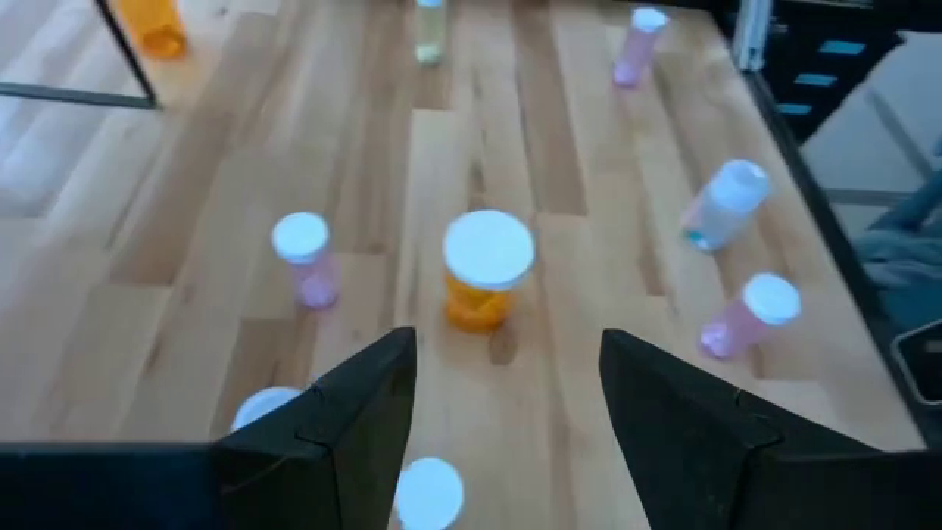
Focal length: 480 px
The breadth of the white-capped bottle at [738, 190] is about 1.4 inches.
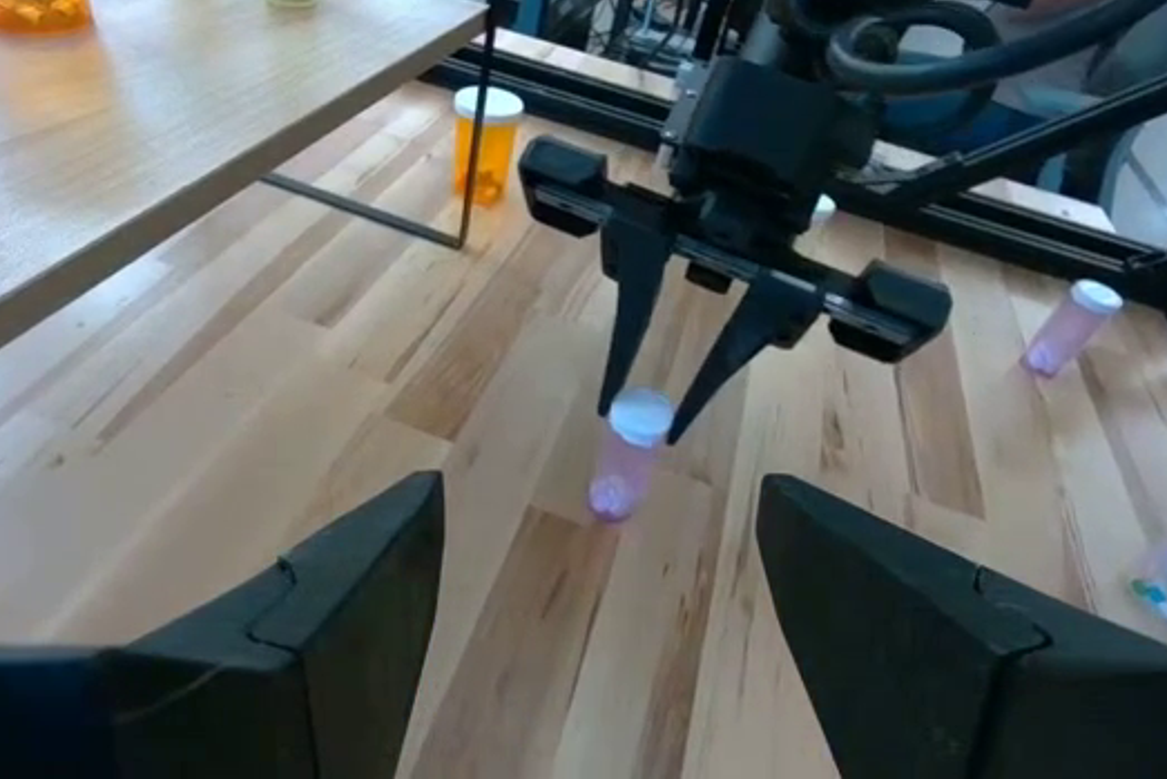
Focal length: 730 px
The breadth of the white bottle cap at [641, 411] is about 1.0 inches.
